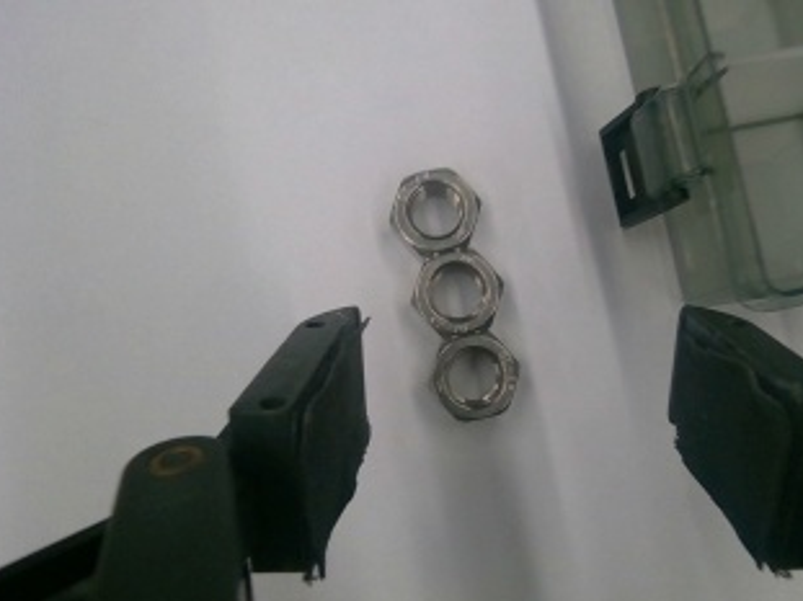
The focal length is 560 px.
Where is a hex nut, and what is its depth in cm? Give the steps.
Position in the image: (453, 326)
Edge pixels: (427, 261), (489, 323)
Apparent span = √((489 - 427)² + (323 - 261)²) = 88 px
Real span ≈ 2.2 cm
Depth = focal length × real span / apparent span = 560 × 2.2 / 88 = 14.0 cm
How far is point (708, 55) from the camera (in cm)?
11.3
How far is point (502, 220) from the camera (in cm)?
15.3
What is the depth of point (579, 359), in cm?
15.1
